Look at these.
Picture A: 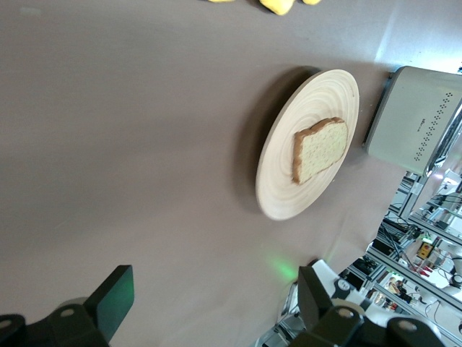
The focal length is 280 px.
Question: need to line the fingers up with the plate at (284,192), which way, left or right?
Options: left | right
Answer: right

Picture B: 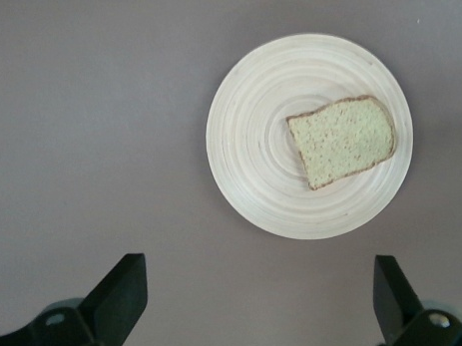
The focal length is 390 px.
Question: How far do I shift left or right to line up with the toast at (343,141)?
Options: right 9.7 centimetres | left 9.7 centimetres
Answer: right 9.7 centimetres

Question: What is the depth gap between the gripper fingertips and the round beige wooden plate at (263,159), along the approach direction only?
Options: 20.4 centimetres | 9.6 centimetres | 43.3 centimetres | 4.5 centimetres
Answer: 43.3 centimetres

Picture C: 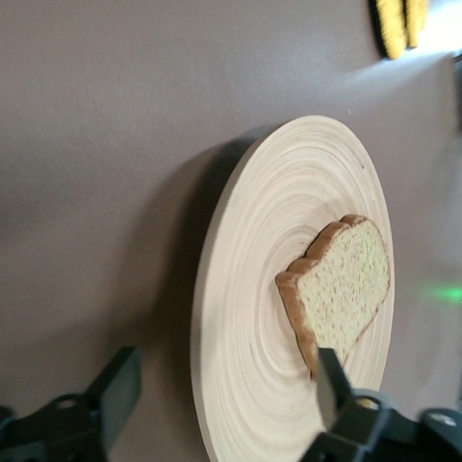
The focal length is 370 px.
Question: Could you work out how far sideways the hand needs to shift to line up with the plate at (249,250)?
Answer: Right 0.9 centimetres.

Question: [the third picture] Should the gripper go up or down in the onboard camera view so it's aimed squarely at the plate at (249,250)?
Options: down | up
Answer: up

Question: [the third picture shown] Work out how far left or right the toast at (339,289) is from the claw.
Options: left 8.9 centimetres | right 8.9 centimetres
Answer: right 8.9 centimetres

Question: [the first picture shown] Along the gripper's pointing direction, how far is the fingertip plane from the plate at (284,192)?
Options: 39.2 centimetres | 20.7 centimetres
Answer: 39.2 centimetres

